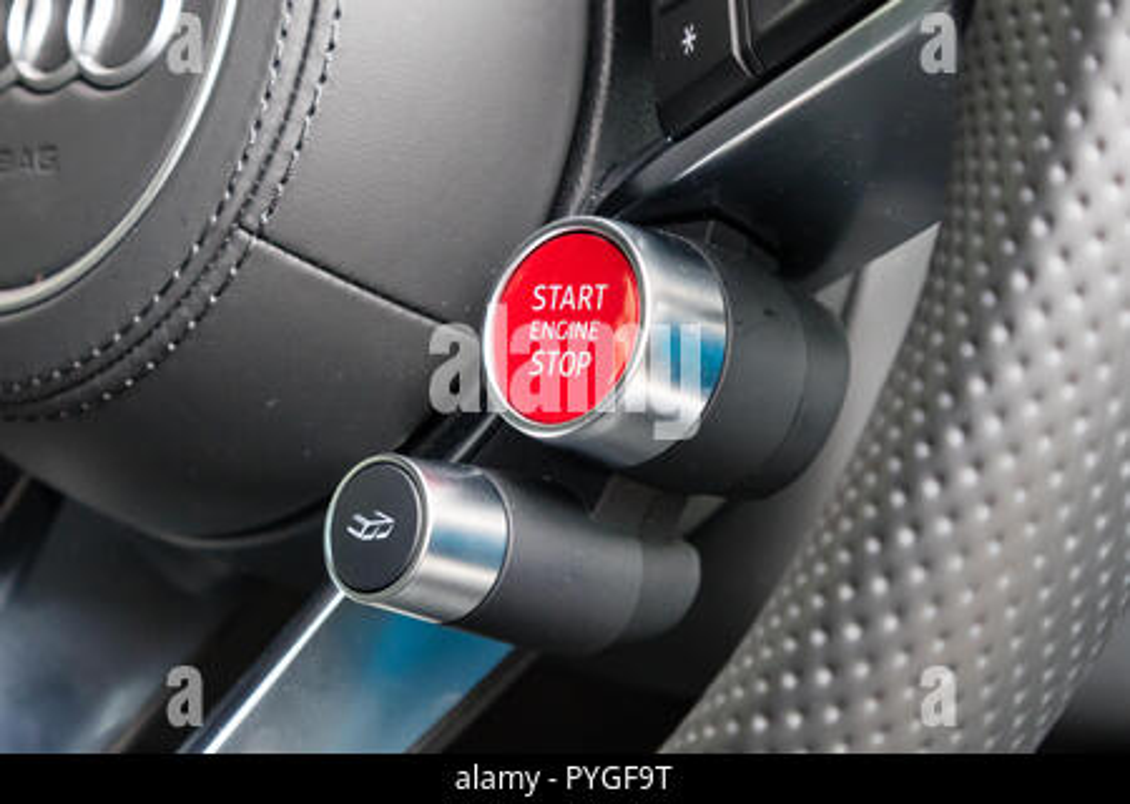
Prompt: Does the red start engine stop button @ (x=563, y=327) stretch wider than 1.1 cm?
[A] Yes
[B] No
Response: [A]

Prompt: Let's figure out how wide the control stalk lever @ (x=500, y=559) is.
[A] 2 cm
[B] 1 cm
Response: [A]

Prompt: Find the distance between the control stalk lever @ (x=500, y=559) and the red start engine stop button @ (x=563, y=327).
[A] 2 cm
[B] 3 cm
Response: [B]

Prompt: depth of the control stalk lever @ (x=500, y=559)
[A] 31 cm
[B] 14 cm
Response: [A]

